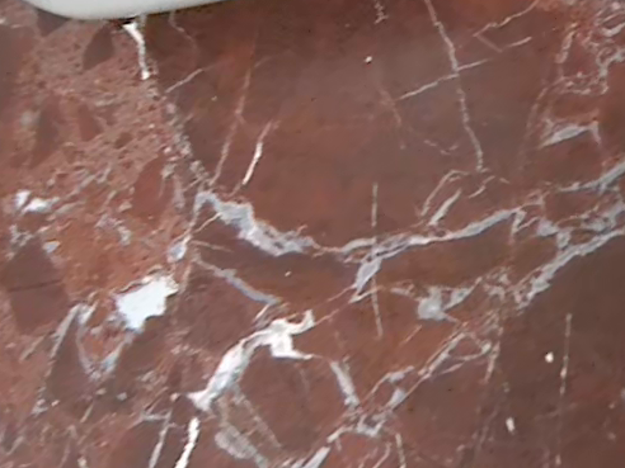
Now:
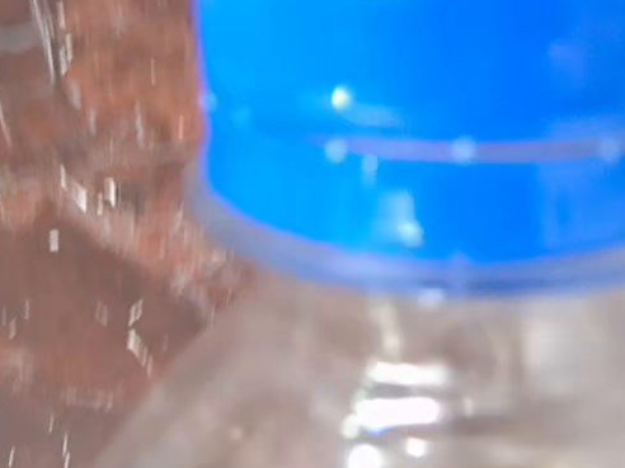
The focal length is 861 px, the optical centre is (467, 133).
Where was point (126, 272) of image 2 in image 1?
out of view
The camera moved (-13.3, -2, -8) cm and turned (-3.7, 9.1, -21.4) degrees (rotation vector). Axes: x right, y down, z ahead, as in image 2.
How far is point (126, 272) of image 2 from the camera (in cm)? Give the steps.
In image 1: out of view, so can't triangulate
Depth by eye ≈ 31.3 cm
